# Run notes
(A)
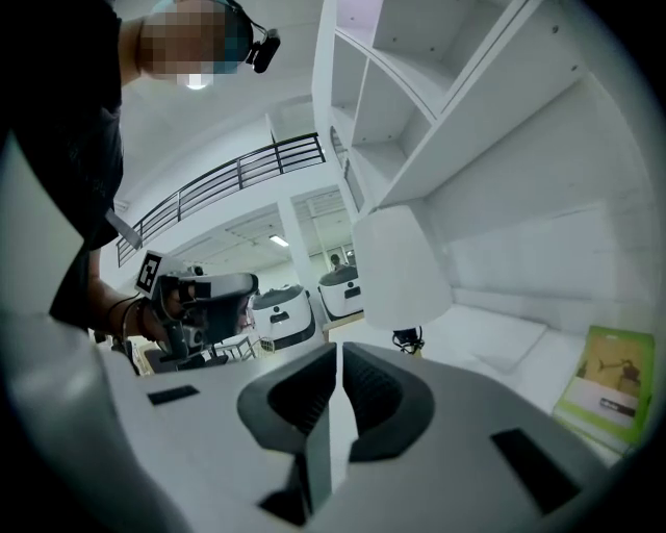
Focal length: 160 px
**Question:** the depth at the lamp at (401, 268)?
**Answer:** The z-distance from the camera to the lamp at (401, 268) is 0.21 m.

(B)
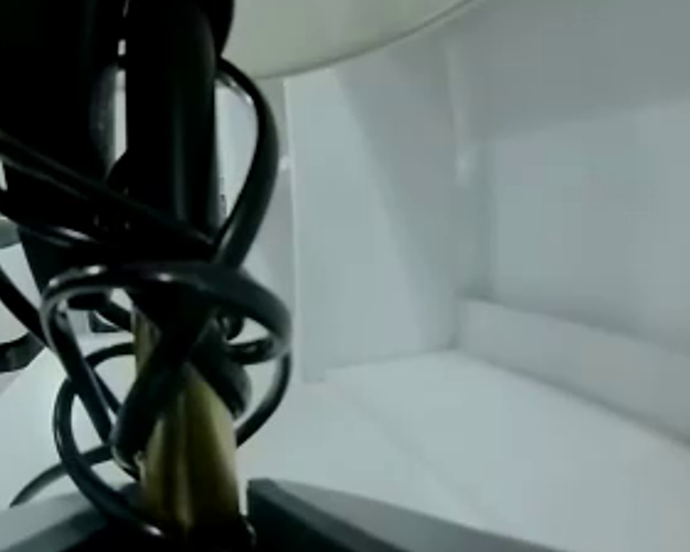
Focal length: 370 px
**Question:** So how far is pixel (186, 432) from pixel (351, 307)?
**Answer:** The distance from pixel (186, 432) to pixel (351, 307) is 0.35 m.

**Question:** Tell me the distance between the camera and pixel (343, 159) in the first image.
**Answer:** The camera sees pixel (343, 159) in the first image at a depth of 0.72 m.

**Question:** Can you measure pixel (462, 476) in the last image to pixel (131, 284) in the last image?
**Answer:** The 3D distance between pixel (462, 476) in the last image and pixel (131, 284) in the last image comes to 0.27 m.

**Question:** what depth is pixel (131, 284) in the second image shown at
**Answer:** Relative to the camera, pixel (131, 284) in the second image shown sits at a depth of 0.06 m.

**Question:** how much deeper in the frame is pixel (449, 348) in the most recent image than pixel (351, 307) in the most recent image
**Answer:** With pixel (351, 307) in the most recent image set to zero depth, pixel (449, 348) in the most recent image sits at 0.08 m.

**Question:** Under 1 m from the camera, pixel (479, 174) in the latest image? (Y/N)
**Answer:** Y

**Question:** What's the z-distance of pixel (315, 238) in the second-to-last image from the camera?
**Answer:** The camera depth at pixel (315, 238) in the second-to-last image is 3.84 m.

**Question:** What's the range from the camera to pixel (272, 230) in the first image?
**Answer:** Pixel (272, 230) in the first image lies at roughly 3.46 m from the camera.

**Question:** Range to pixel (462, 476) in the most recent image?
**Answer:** The distance from the camera to pixel (462, 476) in the most recent image is 0.25 m.

